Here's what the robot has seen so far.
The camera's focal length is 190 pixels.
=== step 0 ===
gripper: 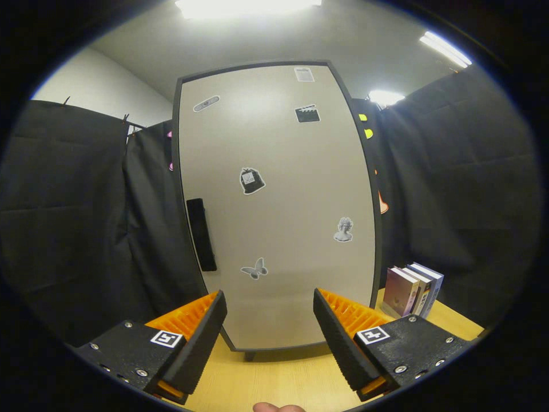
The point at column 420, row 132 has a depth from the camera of seven hundred fifty-two millimetres.
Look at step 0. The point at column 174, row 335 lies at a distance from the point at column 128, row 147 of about one thousand three hundred twenty-five millimetres.
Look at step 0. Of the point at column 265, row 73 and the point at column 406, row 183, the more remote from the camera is the point at column 406, row 183.
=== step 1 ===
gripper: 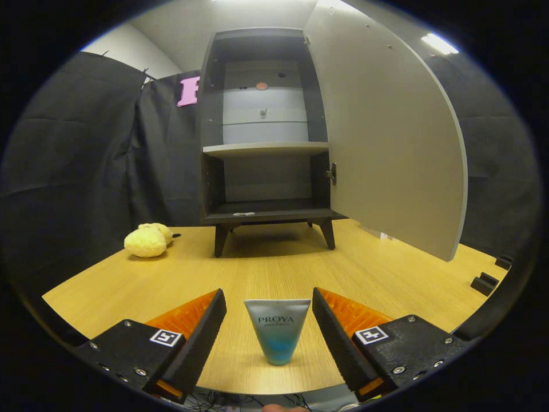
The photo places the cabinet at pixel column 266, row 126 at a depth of six hundred seventy-six millimetres.
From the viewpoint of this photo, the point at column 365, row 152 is two hundred ninety-two millimetres away.
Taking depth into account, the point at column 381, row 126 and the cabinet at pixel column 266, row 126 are five hundred thirty-four millimetres apart.
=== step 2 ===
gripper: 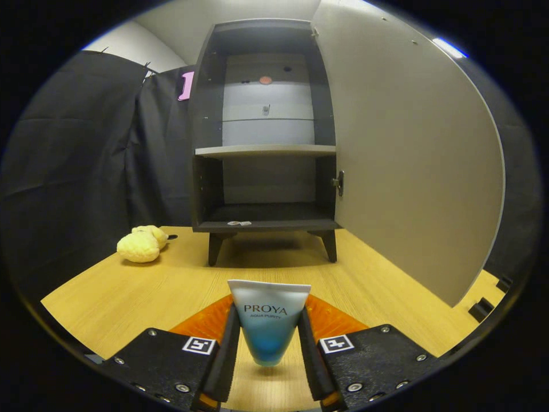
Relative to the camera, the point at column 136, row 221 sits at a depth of seven hundred sixty-one millimetres.
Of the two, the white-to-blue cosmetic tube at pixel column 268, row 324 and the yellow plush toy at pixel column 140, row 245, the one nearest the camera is the white-to-blue cosmetic tube.
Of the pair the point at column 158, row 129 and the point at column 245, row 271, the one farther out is the point at column 158, row 129.
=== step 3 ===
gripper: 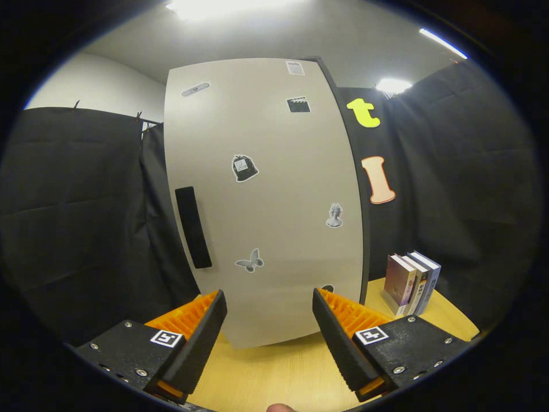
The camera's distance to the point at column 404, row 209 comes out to eight hundred ninety-nine millimetres.
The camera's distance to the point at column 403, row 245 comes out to eight hundred ninety-one millimetres.
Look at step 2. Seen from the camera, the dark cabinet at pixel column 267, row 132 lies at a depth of six hundred twenty-five millimetres.
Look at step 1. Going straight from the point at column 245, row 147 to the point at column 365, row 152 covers two hundred sixty-eight millimetres.
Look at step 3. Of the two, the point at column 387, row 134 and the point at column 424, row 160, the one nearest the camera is the point at column 424, row 160.
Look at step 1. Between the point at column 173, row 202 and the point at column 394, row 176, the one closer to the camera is the point at column 394, row 176.
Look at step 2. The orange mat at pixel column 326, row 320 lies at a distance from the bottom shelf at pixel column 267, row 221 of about three hundred fifty-five millimetres.
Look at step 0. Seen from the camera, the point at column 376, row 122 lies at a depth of one thousand thirty-one millimetres.
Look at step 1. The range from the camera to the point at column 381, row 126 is two hundred twenty-nine millimetres.
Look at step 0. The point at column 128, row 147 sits eight hundred eighty-seven millimetres from the camera.
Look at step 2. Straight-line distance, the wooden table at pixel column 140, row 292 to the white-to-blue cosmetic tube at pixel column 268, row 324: three hundred sixty-four millimetres.
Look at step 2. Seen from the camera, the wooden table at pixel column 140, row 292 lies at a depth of two hundred eighty-seven millimetres.
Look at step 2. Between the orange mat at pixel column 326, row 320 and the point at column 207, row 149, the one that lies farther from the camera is the point at column 207, row 149.
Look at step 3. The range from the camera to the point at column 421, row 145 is seven hundred seventy-eight millimetres.
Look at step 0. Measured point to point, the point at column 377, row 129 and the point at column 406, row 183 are four hundred fifty-nine millimetres apart.
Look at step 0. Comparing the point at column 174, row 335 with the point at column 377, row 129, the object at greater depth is the point at column 377, row 129.
